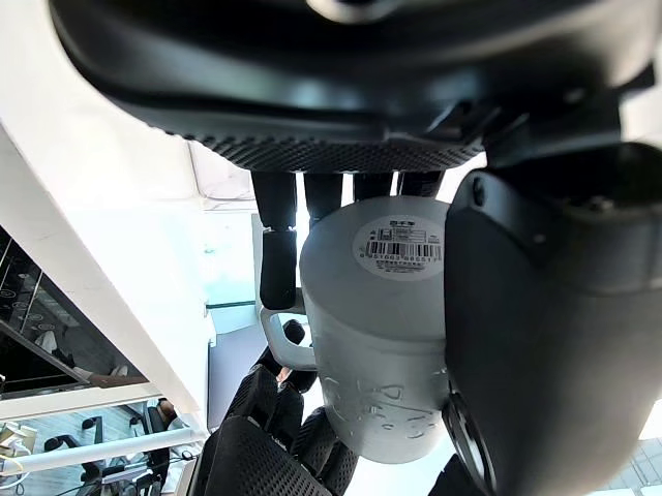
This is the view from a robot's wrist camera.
Camera distance of the surface at (350, 332)? No need to be exact. Don't use digits.
Eight centimetres

Now find how far the surface at (570, 89) is from the surface at (350, 332). No need to be exact. Don't use digits.
Six centimetres

does the surface at (462, 370) sit further than 4 centimetres away from the lens
Answer yes or no.
Yes

